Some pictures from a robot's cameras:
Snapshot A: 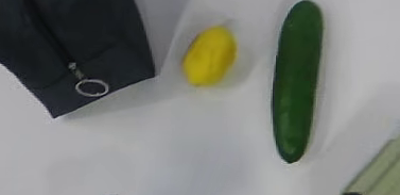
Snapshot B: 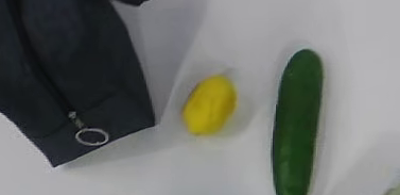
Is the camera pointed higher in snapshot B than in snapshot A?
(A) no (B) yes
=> B
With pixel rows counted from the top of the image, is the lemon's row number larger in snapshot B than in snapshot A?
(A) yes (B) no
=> A
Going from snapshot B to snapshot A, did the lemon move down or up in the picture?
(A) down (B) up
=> B
